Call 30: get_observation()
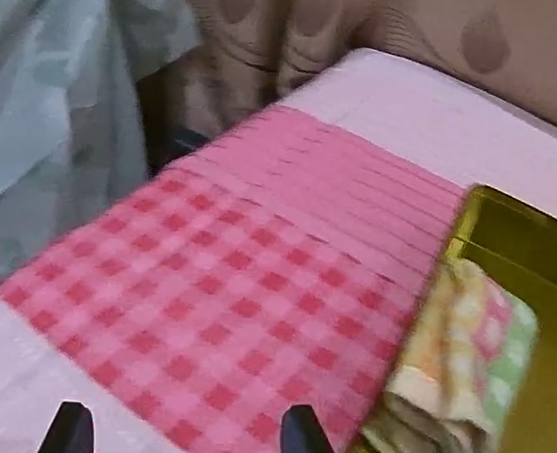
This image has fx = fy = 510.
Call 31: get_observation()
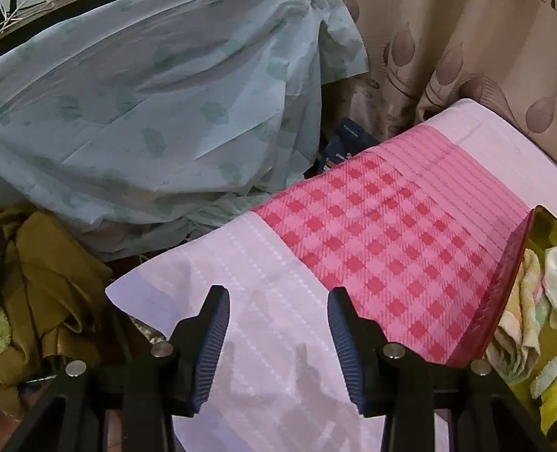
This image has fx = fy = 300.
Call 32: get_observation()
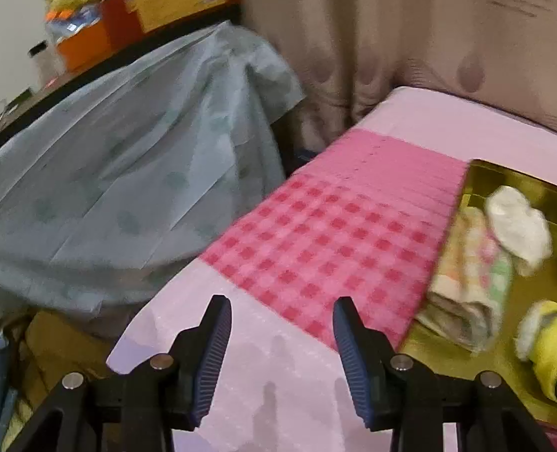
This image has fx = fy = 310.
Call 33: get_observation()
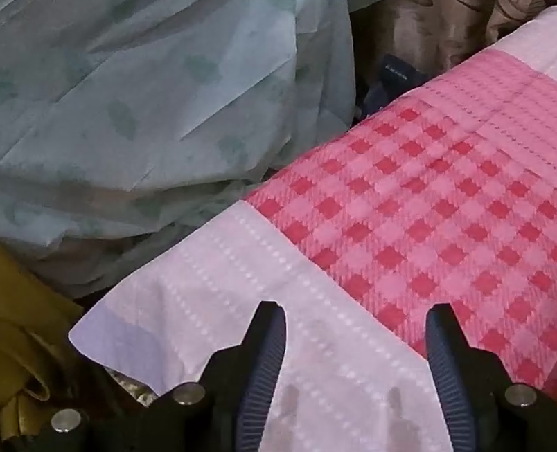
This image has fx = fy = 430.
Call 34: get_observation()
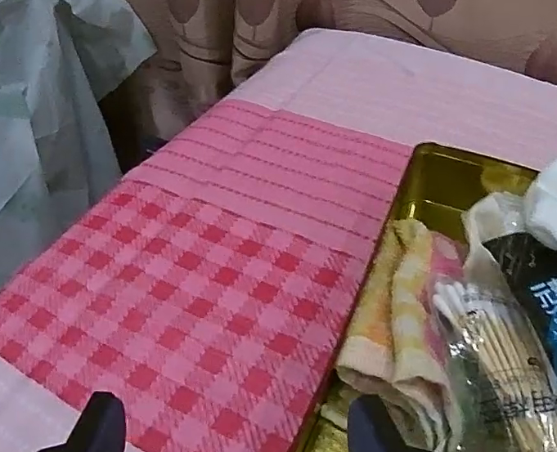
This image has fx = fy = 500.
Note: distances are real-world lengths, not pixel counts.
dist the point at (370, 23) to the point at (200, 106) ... 25.1cm
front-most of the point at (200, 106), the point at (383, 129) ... the point at (383, 129)
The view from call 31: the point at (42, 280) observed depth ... 39.9cm
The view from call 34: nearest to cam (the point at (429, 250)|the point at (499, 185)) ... the point at (429, 250)
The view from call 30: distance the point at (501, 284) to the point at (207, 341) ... 19.8cm
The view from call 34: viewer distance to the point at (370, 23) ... 55.2cm
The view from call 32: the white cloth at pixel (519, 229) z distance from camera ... 19.3cm
